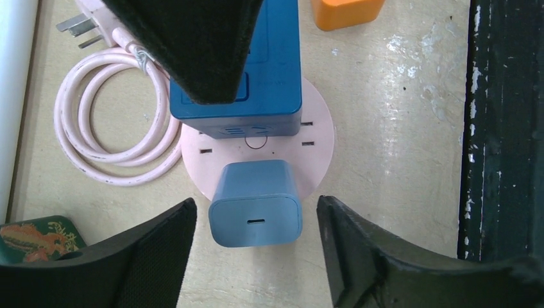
Laterally, the dark blue cube adapter lies away from the gripper tips by 0.5 cm right.
The axial distance from the jaws to the dark blue cube adapter is 1.7 cm.
Seen from the wrist camera, the green box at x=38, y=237 is offset from the fingertips by 14.8 cm left.
The distance from the camera to the green box comes out to 17.8 cm.
The Euclidean distance from the gripper fingertips to the light blue plug is 2.6 cm.
